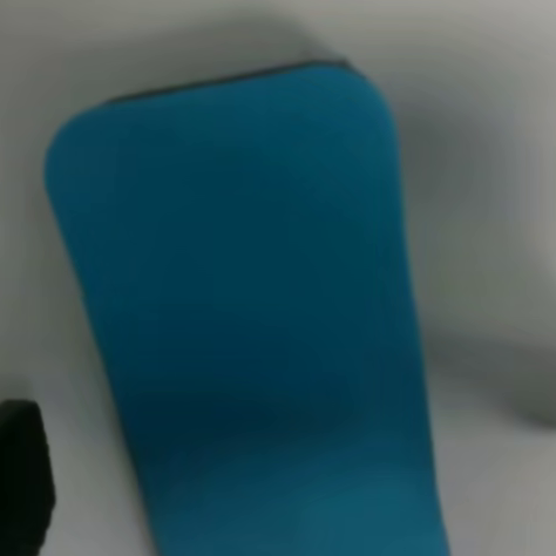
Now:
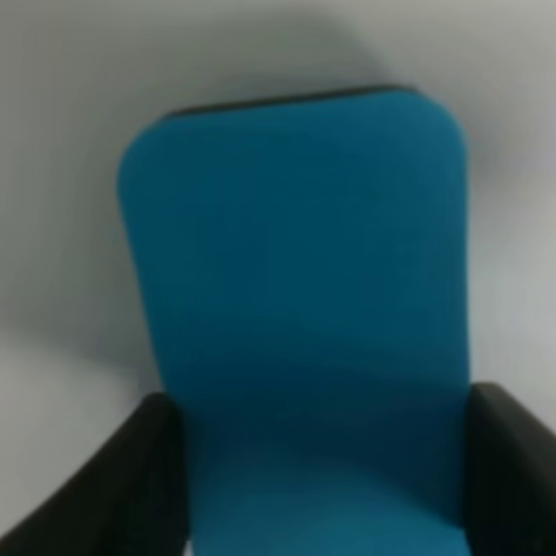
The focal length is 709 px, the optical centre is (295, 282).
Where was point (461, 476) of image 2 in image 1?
moved
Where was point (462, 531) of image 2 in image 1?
moved
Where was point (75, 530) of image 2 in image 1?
on the gripper
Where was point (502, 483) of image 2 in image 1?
on the gripper
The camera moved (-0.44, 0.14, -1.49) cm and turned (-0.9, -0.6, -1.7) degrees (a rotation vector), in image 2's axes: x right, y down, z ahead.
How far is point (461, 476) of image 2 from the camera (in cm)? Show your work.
In image 1: it moved, so can't triangulate
Depth: about 11.7 cm
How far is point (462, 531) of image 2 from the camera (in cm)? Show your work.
In image 1: it moved, so can't triangulate
Depth: about 12.0 cm
